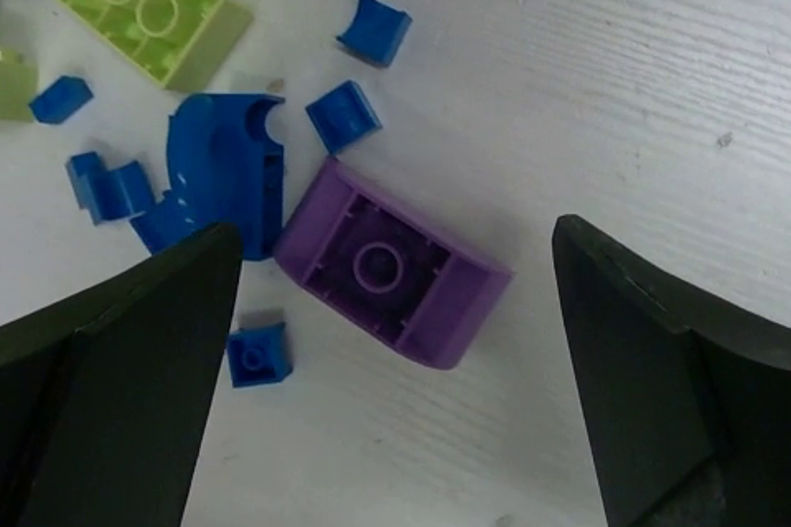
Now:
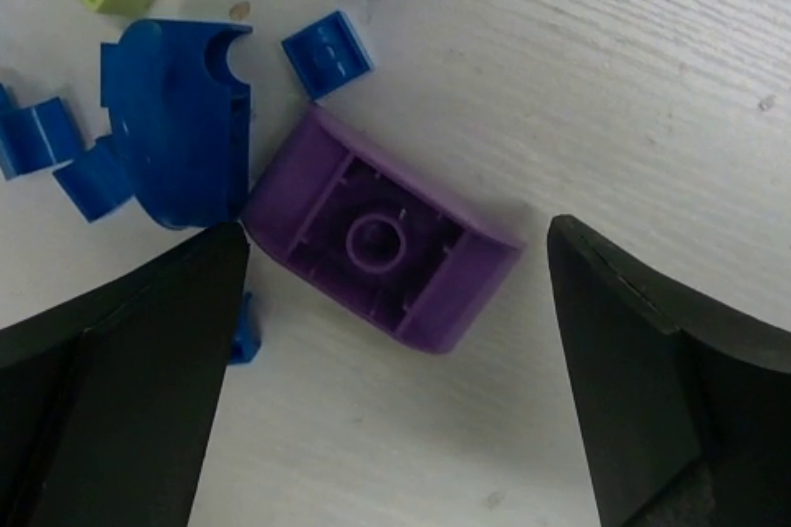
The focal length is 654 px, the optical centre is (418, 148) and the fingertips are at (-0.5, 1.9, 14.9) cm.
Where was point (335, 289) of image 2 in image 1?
[345, 307]
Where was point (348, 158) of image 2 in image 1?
[353, 196]
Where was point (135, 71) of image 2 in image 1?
[190, 133]
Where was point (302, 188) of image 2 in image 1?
[319, 224]
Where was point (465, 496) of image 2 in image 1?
[477, 518]
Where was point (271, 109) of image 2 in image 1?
[300, 165]
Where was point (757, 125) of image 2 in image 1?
[718, 160]
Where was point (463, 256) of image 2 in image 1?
[451, 276]
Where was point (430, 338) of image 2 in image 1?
[428, 351]
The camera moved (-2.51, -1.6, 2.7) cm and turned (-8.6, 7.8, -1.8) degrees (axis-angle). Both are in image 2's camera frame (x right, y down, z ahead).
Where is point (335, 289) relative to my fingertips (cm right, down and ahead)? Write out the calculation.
In image 1: (345, 307)
Lens distortion: small
Without the rotation = (345, 307) rotated by (8.6, -7.8, 1.8) degrees = (252, 205)
Shift in y = 205 − 289 = -84 px
Pixels from centre = 205 − 148 = 57 px
Depth = (focal length × move down − pixels from centre × move ahead) ÷ shift = (654 × (-1.6) − 57 × 2.7) ÷ (-84) = (-1046.4 − 153.9) ÷ (-84) = -1200.3 ÷ (-84) = 14.3 cm
Right of the camera = (x − centre x) × depth ÷ focal length = (335 − 418) × 14.3 ÷ 654 = -1.8 cm
Down from the camera = (y − centre y) × depth ÷ focal length = (289 − 148) × 14.3 ÷ 654 = 3.1 cm
Offset = (right, down, depth) − fingertips = (-1.8, 3.1, 14.3) − (-0.5, 1.9, 14.9) = (-1.3, 1.2, -0.6) cm
Would closing now pinch that exact spot? yes
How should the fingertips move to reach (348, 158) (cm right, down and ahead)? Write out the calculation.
In image 1: (353, 196)
Lens distortion: small
Without the rotation = (353, 196) rotated by (8.6, -7.8, 1.8) degrees = (261, 94)
Shift in x = 261 − 348 = -87 px
Pixels from centre = 261 − 418 = -157 px
Depth = (focal length × move right − pixels from centre × move ahead) ÷ shift = (654 × (-2.51) − (-157) × 2.7) ÷ (-87) = (-1641.54 − (-423.9)) ÷ (-87) = -1217.64 ÷ (-87) = 14.0 cm
Right of the camera = (x − centre x) × depth ÷ focal length = (348 − 418) × 14.0 ÷ 654 = -1.5 cm
Down from the camera = (y − centre y) × depth ÷ focal length = (158 − 148) × 14.0 ÷ 654 = 0.2 cm
Offset = (right, down, depth) − fingertips = (-1.5, 0.2, 14.0) − (-0.5, 1.9, 14.9) = (-1.0, -1.7, -0.9) cm
Would closing now pinch that exact spot? maybe
